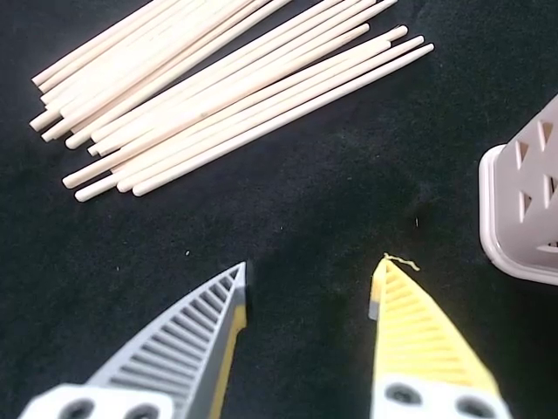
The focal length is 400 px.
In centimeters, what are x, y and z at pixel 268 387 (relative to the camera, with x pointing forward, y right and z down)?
(16.7, 0.0, 7.6)

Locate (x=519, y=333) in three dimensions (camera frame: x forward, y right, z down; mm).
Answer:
(180, 113, 58)

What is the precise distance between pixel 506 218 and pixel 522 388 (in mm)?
74

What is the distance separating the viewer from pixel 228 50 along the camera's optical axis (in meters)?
0.23

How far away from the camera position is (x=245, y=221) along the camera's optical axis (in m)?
0.19

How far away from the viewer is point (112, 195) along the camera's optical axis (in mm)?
194

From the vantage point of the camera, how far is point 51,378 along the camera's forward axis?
0.17m

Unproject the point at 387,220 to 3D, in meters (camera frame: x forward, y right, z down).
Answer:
(0.196, 0.058, 0.007)

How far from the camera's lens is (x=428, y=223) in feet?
0.64

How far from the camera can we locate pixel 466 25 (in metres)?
0.24

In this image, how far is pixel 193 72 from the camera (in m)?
0.22

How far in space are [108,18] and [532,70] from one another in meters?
0.25

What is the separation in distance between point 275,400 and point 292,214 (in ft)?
0.27

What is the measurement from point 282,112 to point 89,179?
105 millimetres

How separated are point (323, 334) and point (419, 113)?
130 mm

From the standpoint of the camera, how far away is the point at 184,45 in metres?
0.22

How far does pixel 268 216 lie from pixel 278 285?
34 mm

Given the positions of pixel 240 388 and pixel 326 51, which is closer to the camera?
pixel 240 388

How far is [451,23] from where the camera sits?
0.24 m
